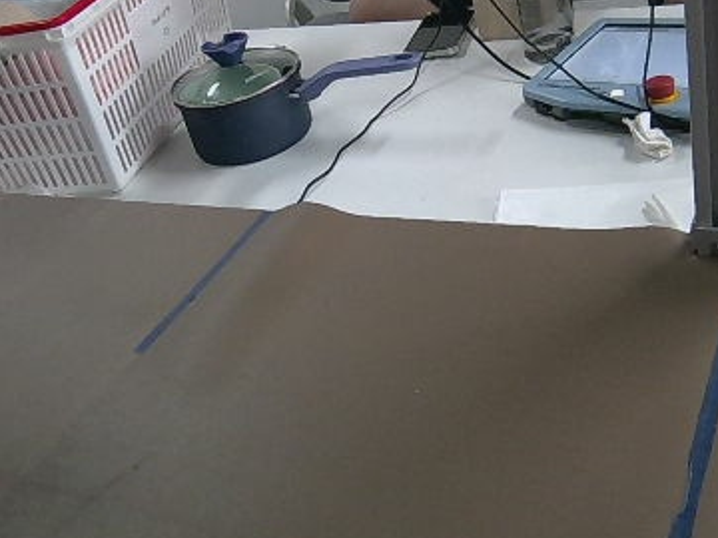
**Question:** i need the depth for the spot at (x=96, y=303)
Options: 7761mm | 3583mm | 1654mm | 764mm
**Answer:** 764mm

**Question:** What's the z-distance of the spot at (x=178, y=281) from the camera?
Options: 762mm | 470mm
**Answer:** 762mm

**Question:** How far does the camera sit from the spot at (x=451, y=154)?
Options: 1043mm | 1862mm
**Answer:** 1043mm

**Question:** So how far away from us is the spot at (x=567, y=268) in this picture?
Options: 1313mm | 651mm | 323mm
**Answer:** 651mm

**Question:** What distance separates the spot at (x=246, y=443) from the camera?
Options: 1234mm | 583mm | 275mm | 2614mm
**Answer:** 583mm

